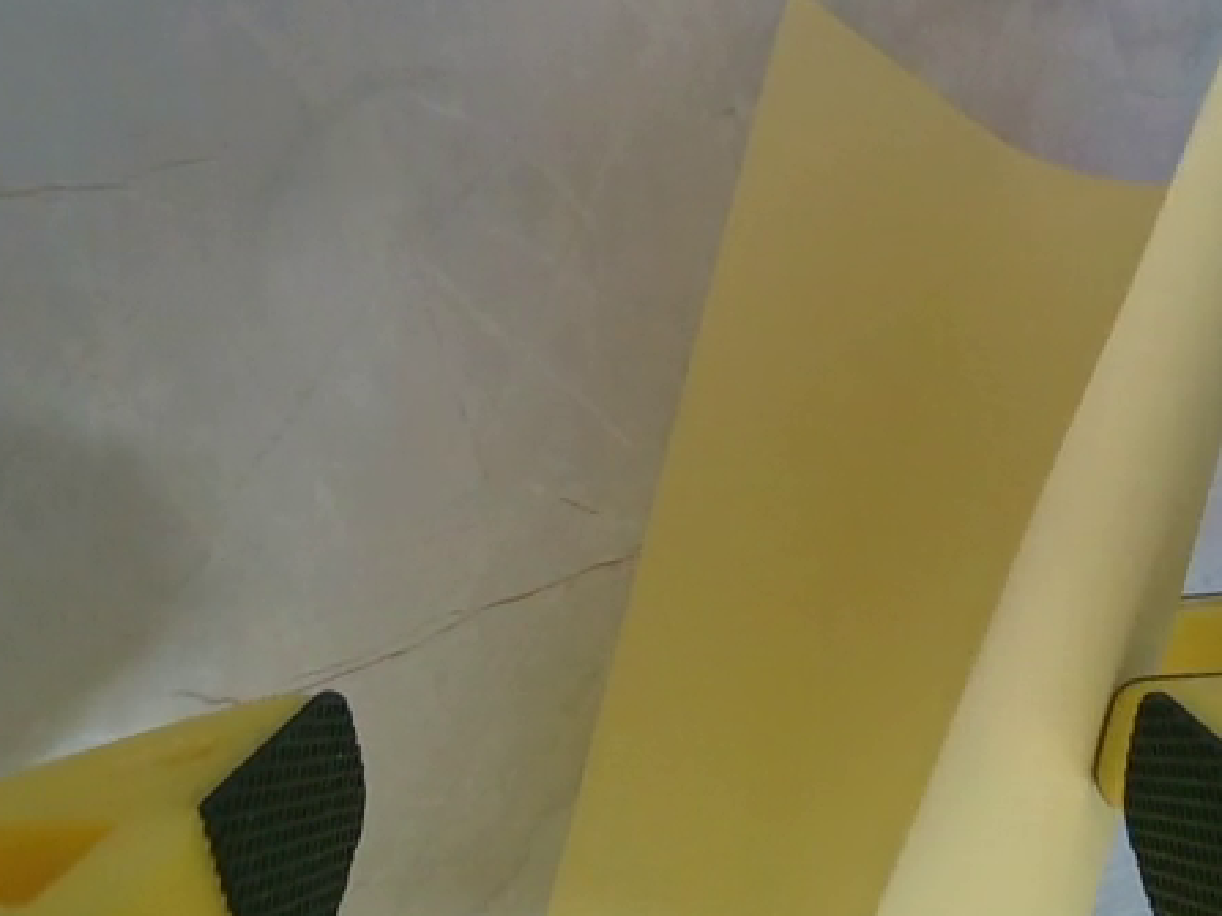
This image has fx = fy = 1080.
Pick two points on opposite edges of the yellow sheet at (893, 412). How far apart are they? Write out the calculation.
Physical size: about 7.1 cm
Opposite edges: (692, 359), (1201, 495)
Apparent size = sqrt((1201 - 692)^2 + (495 - 359)^2) = 527 px
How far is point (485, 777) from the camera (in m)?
0.132
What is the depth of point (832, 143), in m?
0.162
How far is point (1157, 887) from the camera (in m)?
0.088
